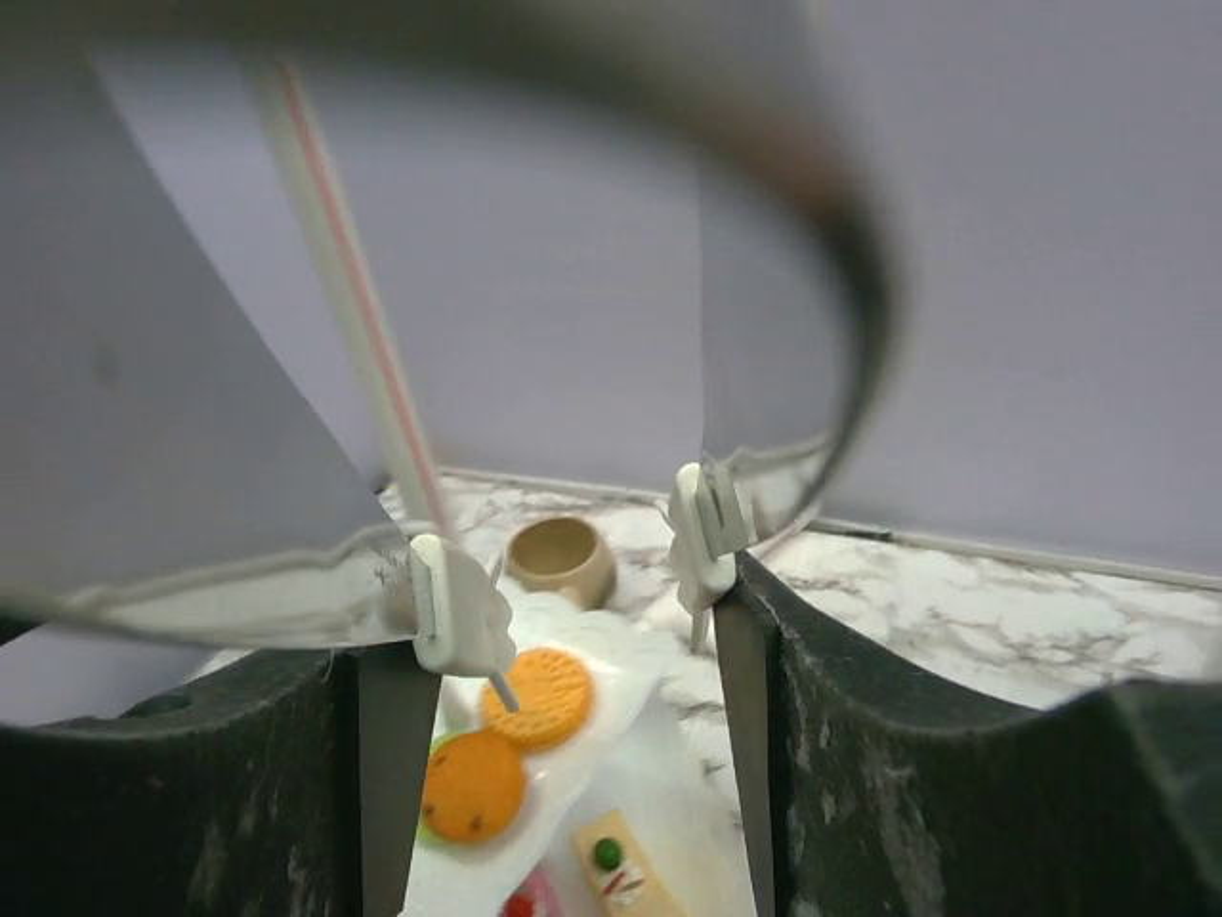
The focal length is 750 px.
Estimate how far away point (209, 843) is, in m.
0.060
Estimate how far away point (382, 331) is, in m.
0.381
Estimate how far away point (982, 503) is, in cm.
70.3
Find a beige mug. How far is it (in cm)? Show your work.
Pixel: (554, 554)
Opposite edges: (510, 539), (615, 574)
Size in pixels = sqrt((615 - 510)^2 + (574 - 539)^2) = 111 px
True size ≈ 10.1 cm
Distance = focal length * true size / size in pixels = 750 * 10.1 / 111 = 68.2 cm
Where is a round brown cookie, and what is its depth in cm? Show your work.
Pixel: (472, 793)
Opposite edges: (463, 842), (486, 730)
Size in pixels = sqrt((486 - 463)^2 + (842 - 730)^2) = 114 px
True size ≈ 4.2 cm
Distance = focal length * true size / size in pixels = 750 * 4.2 / 114 = 27.6 cm
